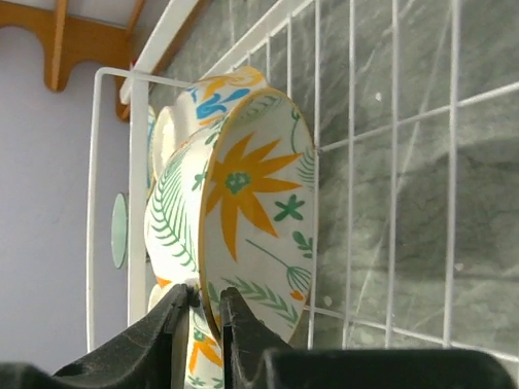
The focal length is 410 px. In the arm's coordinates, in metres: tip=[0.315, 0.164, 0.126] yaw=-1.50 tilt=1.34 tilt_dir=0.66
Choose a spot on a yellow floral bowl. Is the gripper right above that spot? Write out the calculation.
Yellow floral bowl: pixel (229, 211)
Going straight down, the gripper lands at: (213, 289)
Offset right in the picture ~ -0.055 m (as if seen from straight overhead; perspective puts the point's pixel right of the landing spot)
Offset up in the picture ~ 0.038 m
Picture right, in the arm's axes = (cos(yaw), sin(yaw)) = (cos(-1.50), sin(-1.50)) = (0.071, -0.997)
Picture up, in the arm's axes = (-sin(yaw), cos(yaw)) = (0.997, 0.071)
Move = offset right * picture right + offset up * picture up = -0.055 * (0.071, -0.997) + 0.038 * (0.997, 0.071) = (0.034, 0.058) m
Target = tip + move = (0.315, 0.164) + (0.034, 0.058) = (0.349, 0.222) m
Length of the move = sqrt(0.034**2 + 0.058**2) = 0.067 m
Lined up (within 0.02 m)? 0.067 >= 0.02, so no
